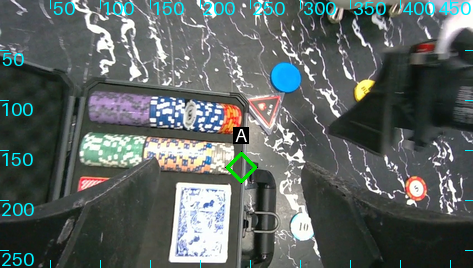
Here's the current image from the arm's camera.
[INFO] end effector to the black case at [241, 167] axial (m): 0.084
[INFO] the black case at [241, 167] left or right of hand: right
